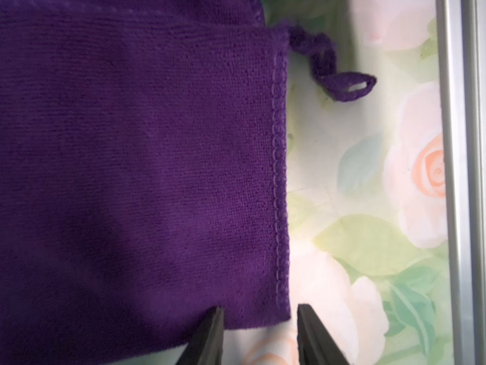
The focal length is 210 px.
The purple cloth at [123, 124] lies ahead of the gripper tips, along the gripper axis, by 1.1 cm.
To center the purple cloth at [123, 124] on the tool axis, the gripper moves 4.8 cm left and 7.1 cm up.
